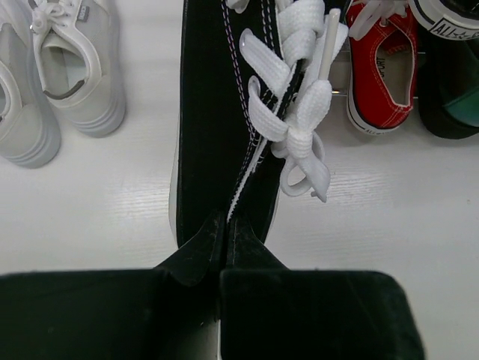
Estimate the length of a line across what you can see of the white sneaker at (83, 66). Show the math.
Actual span ≈ 9.2 cm
Edges: (38, 70), (119, 64)
Span in pixels = √((119 − 38)² + (70 − 64)²) = 81 px
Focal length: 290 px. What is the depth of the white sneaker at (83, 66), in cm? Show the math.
Depth = focal length × actual span / span in pixels = 290 × 9.2 / 81 = 32.9 cm
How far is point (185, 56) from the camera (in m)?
0.142
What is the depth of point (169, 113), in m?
0.382
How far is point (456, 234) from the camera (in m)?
0.350
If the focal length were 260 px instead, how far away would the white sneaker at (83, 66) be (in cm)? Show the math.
Depth = focal length × actual span / span in pixels = 260 × 9.2 / 81 = 29.5 cm
